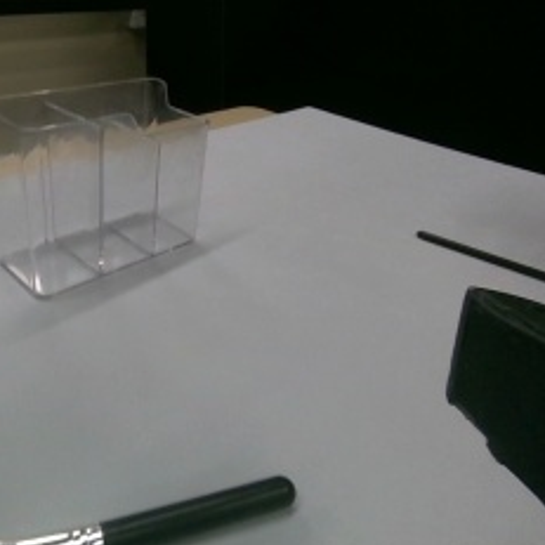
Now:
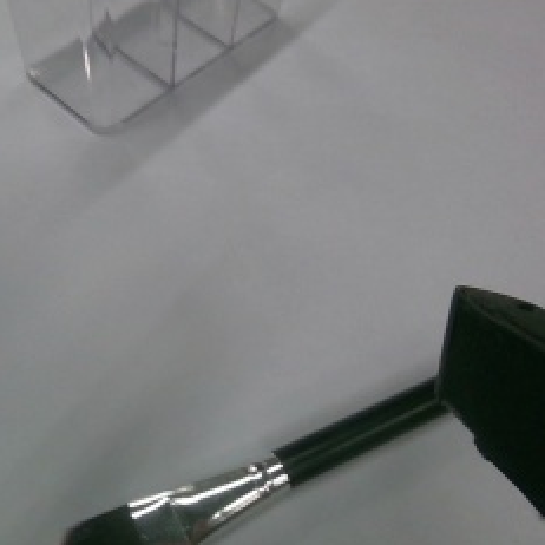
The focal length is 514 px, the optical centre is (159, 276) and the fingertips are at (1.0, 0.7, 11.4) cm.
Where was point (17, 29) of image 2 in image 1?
out of view
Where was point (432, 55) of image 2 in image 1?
[308, 272]
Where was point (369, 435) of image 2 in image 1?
[188, 518]
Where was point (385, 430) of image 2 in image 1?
[209, 518]
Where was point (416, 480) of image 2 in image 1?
out of view
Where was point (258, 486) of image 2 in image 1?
out of view
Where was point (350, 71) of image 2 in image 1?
[241, 276]
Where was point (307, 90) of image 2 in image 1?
[206, 285]
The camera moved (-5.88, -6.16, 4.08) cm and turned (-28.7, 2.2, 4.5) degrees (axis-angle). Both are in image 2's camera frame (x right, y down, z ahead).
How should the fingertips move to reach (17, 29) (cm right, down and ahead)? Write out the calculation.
Match in image 1: out of view, so can't triangulate
Estimated depth ~ 21.8 cm
Right of the camera = (x - centre x) * depth / focal length = (17 - 159) * 21.8 / 514 = -6.0 cm
Down from the camera = (y - centre y) * depth / focal length = (29 - 276) * 21.8 / 514 = -10.5 cm
Offset = (right, down, depth) - fingertips = (-6.0, -10.5, 21.8) - (1.0, 0.7, 11.4) = (-7.0, -11.2, 10.4) cm
Would closing now pinch that exact spot? no
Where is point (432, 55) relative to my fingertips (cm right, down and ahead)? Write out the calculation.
Match in image 1: (308, 272)
Lens distortion: small
With the camera's turn undone = (308, 272) rotated by (28.7, -2.2, -4.5) degrees = (295, -22)
Disparity in x = 295 - 432 = -137 px
Pixels from centre = 295 - 159 = 136 px
Depth = (focal length * move right - pixels from centre * move ahead) / disparity = (514 * (-5.88) - 136 * 4.08) / (-137) = (-3022.32 - 554.88) / (-137) = -3577.2 / (-137) = 26.1 cm
Right of the camera ~ 14.0 cm
Down from the camera ~ -11.4 cm
Offset = (right, down, depth) - fingertips = (14.0, -11.4, 26.1) - (1.0, 0.7, 11.4) = (13.0, -12.1, 14.7) cm
Would closing now pinch that exact spot? no
